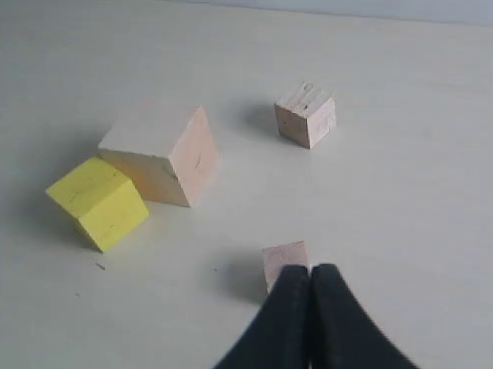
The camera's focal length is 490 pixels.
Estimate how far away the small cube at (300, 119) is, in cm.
58.5
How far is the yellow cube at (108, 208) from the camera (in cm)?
47.8
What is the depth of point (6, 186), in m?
0.57
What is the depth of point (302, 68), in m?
0.67
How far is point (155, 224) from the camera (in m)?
0.51
